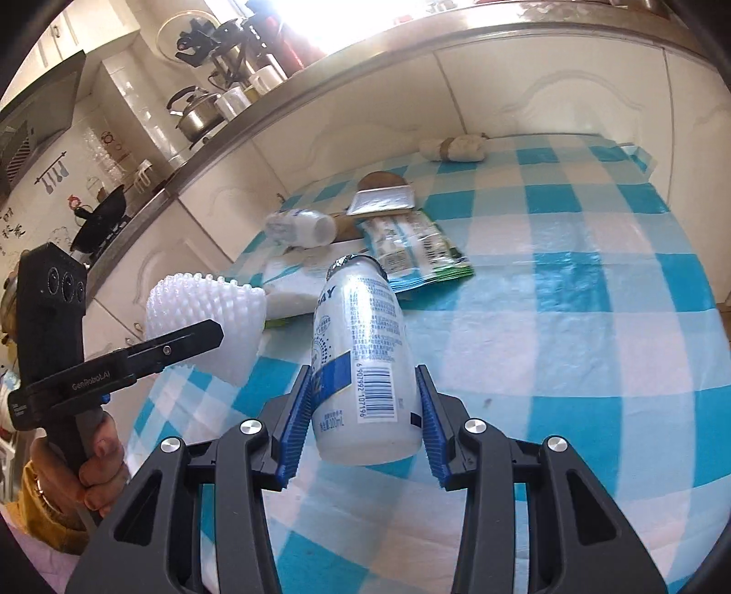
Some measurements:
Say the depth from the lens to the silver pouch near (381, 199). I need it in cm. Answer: Around 26.5 centimetres.
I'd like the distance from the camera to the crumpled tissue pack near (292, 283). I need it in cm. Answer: The camera is 23.6 centimetres from the crumpled tissue pack near (292, 283).
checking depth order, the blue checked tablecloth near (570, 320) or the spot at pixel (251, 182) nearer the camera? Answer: The blue checked tablecloth near (570, 320) is nearer the lens.
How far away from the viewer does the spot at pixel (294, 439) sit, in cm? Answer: I'd estimate 8.0 centimetres.
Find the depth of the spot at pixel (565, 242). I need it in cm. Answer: Looks like 17.7 centimetres.
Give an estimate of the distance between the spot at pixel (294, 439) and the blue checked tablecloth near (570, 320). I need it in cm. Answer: Around 16.3 centimetres.
